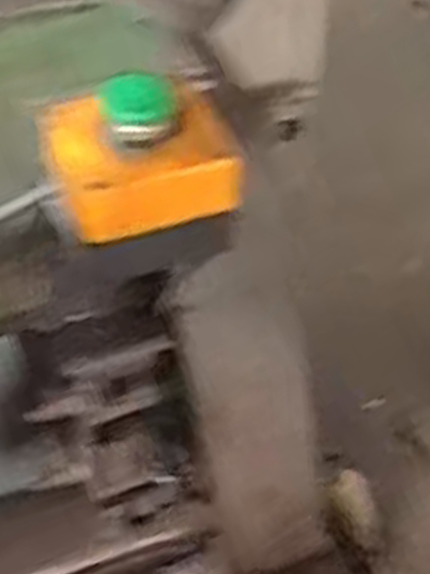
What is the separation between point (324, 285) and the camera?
1.376m

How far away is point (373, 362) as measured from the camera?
139.2 centimetres

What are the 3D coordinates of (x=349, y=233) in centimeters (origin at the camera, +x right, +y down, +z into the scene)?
(18.3, -7.3, 143.3)

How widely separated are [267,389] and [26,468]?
45.9cm

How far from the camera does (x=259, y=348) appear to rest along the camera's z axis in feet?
2.767

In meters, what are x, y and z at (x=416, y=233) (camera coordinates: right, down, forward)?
(0.297, -0.079, 1.548)

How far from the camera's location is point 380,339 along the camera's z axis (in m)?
1.418

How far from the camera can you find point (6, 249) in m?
0.620

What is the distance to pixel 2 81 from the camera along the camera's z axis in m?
0.565

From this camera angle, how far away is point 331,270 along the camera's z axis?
138.7 cm

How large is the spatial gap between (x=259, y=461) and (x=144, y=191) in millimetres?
417

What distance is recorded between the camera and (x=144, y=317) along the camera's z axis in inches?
34.02

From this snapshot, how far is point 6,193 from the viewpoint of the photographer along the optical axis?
597mm

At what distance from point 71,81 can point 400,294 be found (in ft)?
3.108

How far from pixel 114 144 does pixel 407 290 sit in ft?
3.285

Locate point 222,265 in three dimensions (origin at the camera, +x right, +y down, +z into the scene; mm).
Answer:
(6, -16, 794)

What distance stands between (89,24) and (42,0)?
0.026m

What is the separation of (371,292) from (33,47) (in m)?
0.932
